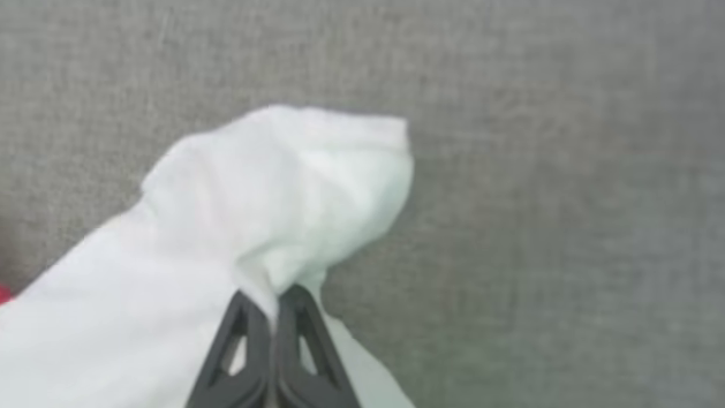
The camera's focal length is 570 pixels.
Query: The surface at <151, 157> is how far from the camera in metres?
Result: 0.135
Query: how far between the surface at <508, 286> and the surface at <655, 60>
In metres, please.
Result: 0.063
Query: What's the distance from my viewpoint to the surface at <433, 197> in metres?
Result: 0.135
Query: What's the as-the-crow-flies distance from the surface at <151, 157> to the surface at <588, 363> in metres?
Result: 0.111
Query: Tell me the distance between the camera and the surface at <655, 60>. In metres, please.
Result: 0.144
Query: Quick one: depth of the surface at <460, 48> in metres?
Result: 0.144
